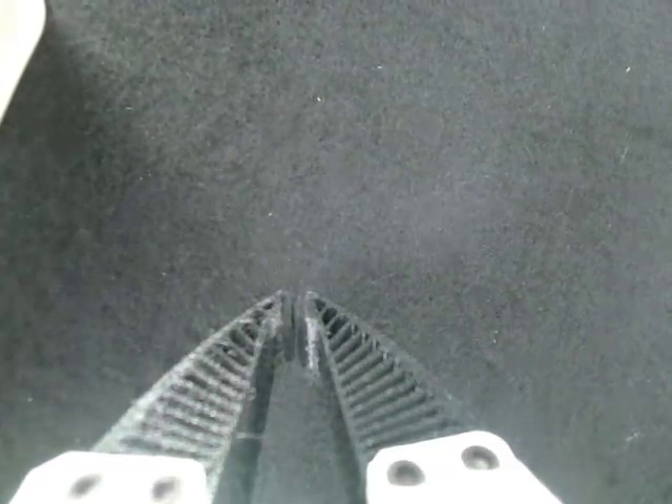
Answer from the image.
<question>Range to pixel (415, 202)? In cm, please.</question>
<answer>Its depth is about 17 cm.</answer>
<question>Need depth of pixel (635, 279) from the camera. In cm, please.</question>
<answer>I'd estimate 18 cm.</answer>
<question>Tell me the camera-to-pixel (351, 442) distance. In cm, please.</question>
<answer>Looks like 9 cm.</answer>
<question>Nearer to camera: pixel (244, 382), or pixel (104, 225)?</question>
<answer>Pixel (244, 382), I think.</answer>
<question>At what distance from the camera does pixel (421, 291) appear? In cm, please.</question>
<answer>The depth is 17 cm.</answer>
